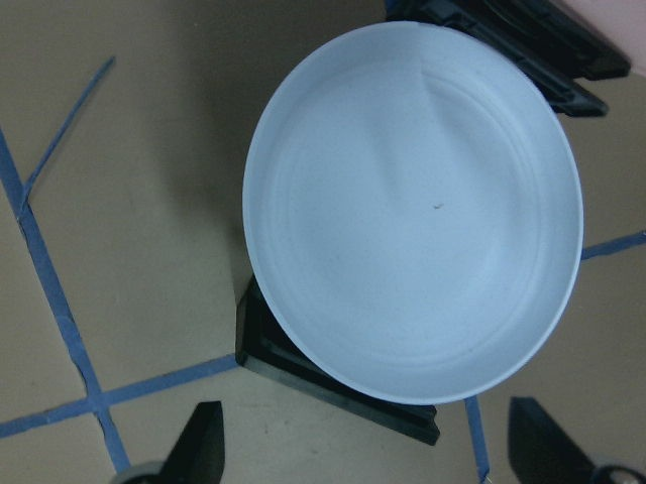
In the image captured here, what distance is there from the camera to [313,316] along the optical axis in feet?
0.785

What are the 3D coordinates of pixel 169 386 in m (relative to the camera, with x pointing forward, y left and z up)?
(0.265, 0.089, -0.081)

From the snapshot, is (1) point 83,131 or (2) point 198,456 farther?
(1) point 83,131

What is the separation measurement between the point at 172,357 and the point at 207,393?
0.098 feet

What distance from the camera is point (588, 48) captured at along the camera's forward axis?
23.7 cm

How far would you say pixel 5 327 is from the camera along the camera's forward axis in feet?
0.808

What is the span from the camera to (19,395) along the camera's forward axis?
25.1 centimetres

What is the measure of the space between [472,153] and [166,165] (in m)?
0.165

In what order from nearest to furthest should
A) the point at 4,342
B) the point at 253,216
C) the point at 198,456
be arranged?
the point at 198,456
the point at 253,216
the point at 4,342

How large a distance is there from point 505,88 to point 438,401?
163mm

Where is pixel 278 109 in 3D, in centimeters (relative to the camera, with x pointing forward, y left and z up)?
(22.2, 2.3, 6.4)

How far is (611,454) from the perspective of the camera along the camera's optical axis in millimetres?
331

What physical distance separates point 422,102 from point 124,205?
0.541 feet

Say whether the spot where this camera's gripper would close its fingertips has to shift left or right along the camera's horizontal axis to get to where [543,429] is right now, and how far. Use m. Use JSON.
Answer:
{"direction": "right", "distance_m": 0.045}

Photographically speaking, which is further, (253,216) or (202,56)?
(202,56)

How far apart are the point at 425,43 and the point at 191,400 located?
22.9cm

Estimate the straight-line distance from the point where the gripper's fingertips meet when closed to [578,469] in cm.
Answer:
6.9

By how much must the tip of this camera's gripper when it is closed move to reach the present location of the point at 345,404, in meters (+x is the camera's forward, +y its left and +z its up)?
(0.092, 0.002, -0.029)

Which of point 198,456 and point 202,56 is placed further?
point 202,56

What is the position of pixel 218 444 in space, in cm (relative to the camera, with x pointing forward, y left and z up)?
(14.1, 3.2, -6.0)

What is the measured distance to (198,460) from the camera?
4.66 inches

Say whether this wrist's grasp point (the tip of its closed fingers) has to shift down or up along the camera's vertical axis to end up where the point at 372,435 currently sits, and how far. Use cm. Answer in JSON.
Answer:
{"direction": "down", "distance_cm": 6.4}

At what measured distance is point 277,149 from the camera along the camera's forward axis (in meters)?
0.231

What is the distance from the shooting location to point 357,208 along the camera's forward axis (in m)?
0.247

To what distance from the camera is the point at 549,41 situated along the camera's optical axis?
0.239m

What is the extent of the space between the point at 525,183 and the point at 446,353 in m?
0.102

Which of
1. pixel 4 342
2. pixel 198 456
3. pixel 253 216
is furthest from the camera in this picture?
pixel 4 342
